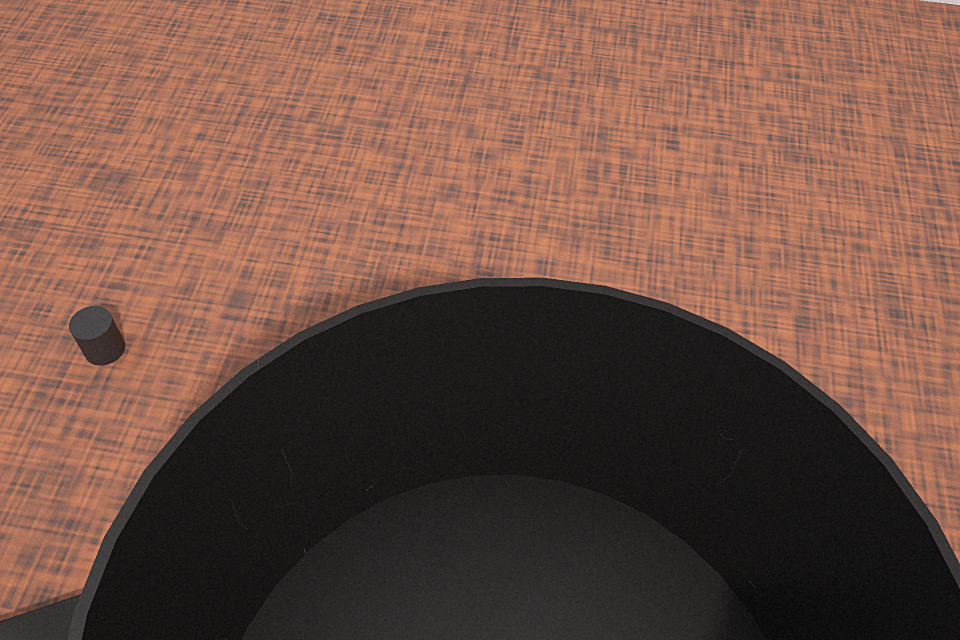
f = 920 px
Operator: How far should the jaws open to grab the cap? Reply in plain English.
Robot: 0.016 metres, roughly.
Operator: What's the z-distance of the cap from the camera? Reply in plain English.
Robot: Maybe 0.356 metres.
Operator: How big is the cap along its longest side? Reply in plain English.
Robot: That's around 0.024 metres.
